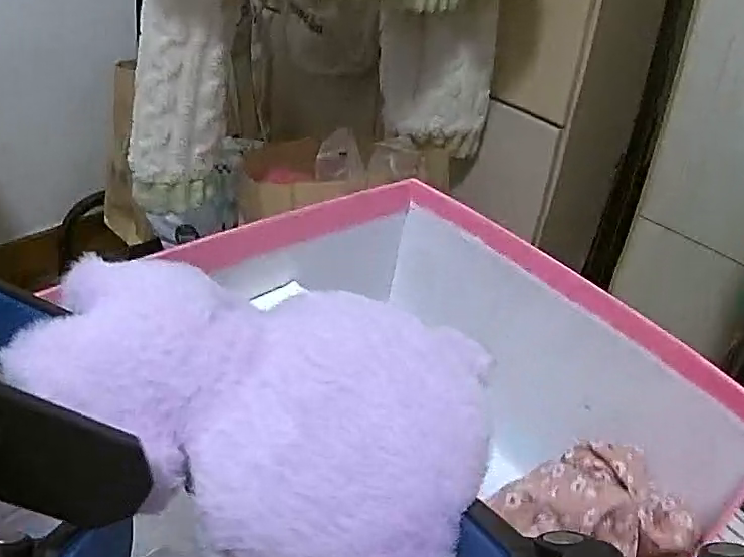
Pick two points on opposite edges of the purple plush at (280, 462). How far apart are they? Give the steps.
Physical span: about 5.9 cm
Edge pixels: (207, 555), (400, 311)
Apparent span = sqrt((400 - 207)^2 + (555 - 311)^2) = 311 px
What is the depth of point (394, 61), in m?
1.083
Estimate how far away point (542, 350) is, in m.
0.310
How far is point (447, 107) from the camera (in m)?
1.100
